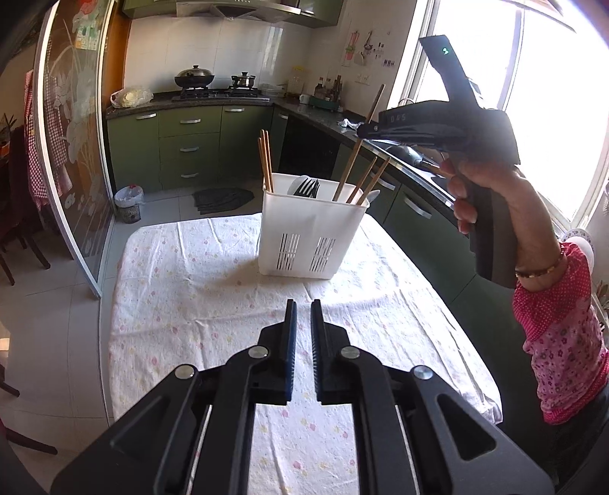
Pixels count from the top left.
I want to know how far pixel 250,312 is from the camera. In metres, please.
0.32
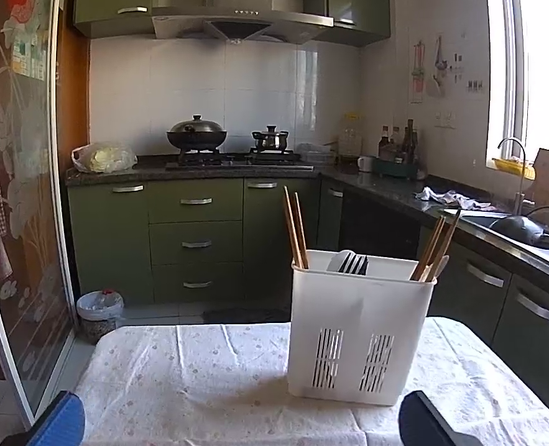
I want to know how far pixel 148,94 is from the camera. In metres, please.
2.18
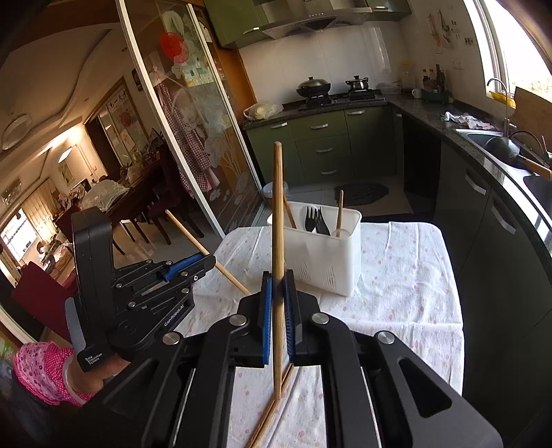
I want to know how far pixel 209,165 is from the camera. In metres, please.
1.34
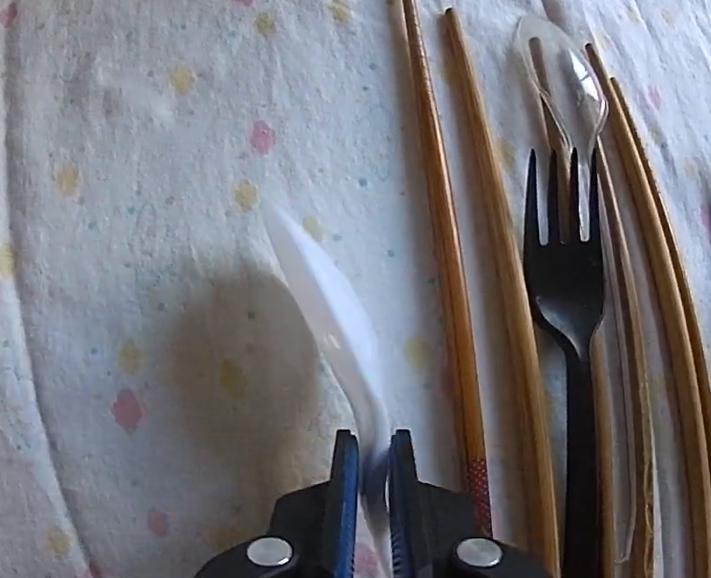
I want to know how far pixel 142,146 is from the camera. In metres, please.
0.13
